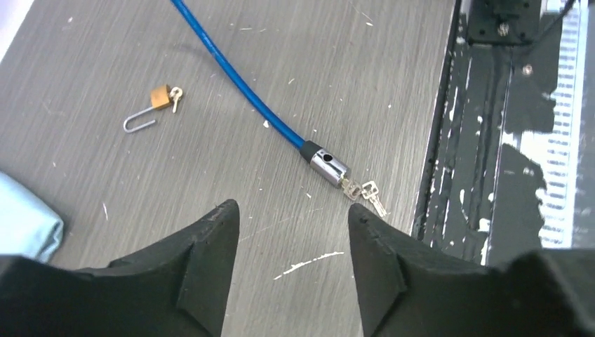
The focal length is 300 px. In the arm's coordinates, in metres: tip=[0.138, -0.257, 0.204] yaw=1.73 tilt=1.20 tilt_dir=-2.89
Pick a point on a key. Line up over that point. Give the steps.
Key: pixel (176, 93)
Where the gripper would land: (333, 240)
Error right in the image ~ -0.208 m
Error up in the image ~ 0.201 m
Image right, in the arm's axes = (cos(yaw), sin(yaw)) = (cos(1.73), sin(1.73)) = (-0.159, 0.987)
Image up, in the arm's axes = (-sin(yaw), cos(yaw)) = (-0.987, -0.159)
Move = error right * image right + error up * image up = -0.208 * (-0.159, 0.987) + 0.201 * (-0.987, -0.159) = (-0.165, -0.237) m
Goal = tip + move = (0.138, -0.257) + (-0.165, -0.237) = (-0.027, -0.494) m
Length of the move = sqrt((-0.165)**2 + (-0.237)**2) = 0.289 m
Lined up before moving (within 0.02 m)? 0.289 >= 0.02, so no
